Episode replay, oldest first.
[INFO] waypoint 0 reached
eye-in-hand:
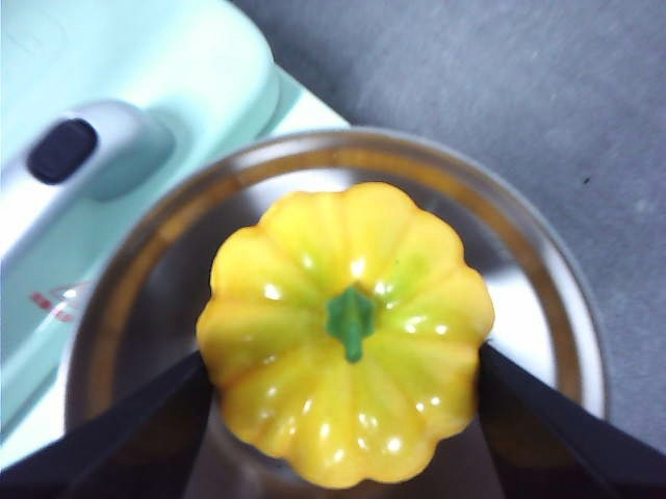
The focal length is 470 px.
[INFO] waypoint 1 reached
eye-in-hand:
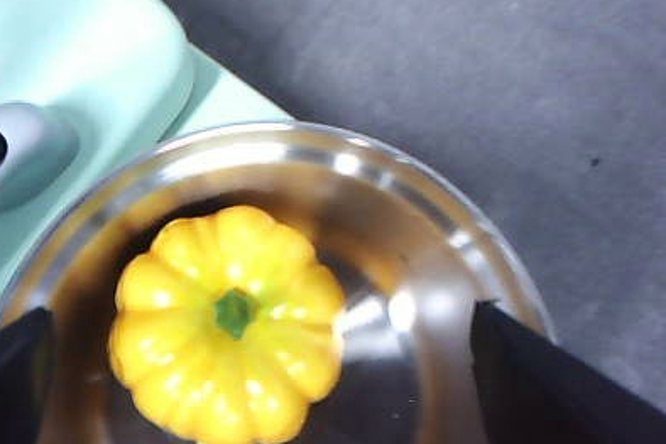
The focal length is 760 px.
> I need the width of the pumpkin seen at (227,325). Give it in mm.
73
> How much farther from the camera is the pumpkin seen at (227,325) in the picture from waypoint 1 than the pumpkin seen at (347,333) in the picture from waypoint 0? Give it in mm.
140
